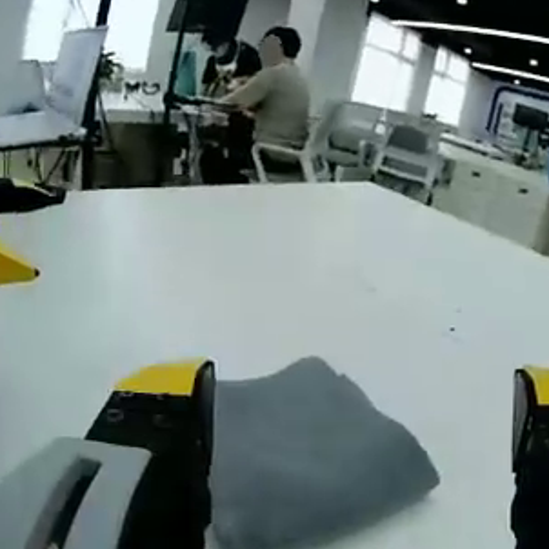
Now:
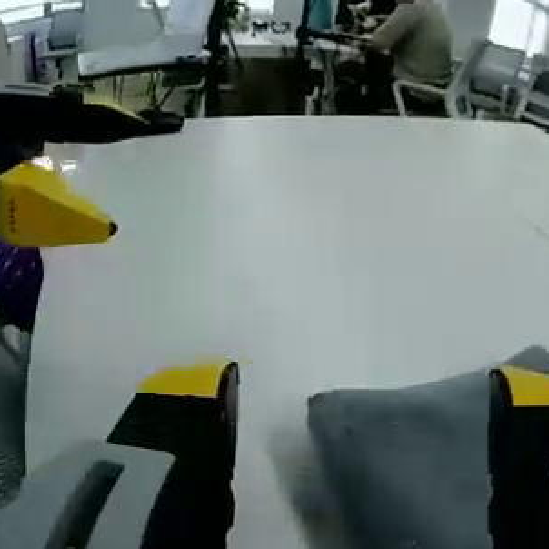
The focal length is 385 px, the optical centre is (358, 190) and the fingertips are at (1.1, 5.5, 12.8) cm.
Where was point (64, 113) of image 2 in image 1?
[2, 194]
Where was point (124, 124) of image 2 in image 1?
[39, 199]
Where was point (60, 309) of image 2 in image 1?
out of view
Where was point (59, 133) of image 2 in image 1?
[2, 212]
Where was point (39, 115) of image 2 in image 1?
out of view
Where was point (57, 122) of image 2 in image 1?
out of view
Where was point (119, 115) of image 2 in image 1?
[37, 193]
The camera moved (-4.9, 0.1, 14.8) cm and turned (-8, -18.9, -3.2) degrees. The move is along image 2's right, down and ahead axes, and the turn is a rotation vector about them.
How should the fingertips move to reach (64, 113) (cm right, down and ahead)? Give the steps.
Match in image 1: (2, 194)
Lens distortion: too large to triangulate
Estimated depth ≈ 16.7 cm
Right of the camera ≈ -16.5 cm
Down from the camera ≈ -4.3 cm
Offset = (right, down, depth) - fingertips = (-16.5, -4.3, 16.7) - (1.1, 5.5, 12.8) = (-17.6, -9.8, 3.9) cm
Would the fingertips close on that exact spot? no
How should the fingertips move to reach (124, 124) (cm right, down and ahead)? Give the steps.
Match in image 1: (39, 199)
Lens distortion: too large to triangulate
Estimated depth ≈ 19.3 cm
Right of the camera ≈ -13.7 cm
Down from the camera ≈ -3.9 cm
Offset = (right, down, depth) - fingertips = (-13.7, -3.9, 19.3) - (1.1, 5.5, 12.8) = (-14.8, -9.4, 6.5) cm
Would the fingertips close on that exact spot? no
